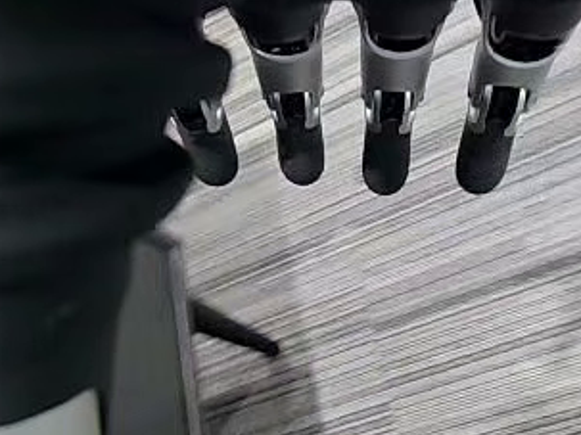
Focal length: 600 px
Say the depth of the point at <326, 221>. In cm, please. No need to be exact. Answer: Approx. 77cm.
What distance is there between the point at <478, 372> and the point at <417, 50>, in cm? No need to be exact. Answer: Approx. 51cm.
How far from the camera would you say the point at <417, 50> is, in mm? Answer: Approx. 157mm.
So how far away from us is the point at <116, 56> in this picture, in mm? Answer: Approx. 62mm.
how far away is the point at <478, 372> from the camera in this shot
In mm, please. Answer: Approx. 596mm.
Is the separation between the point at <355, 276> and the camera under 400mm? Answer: Nope.
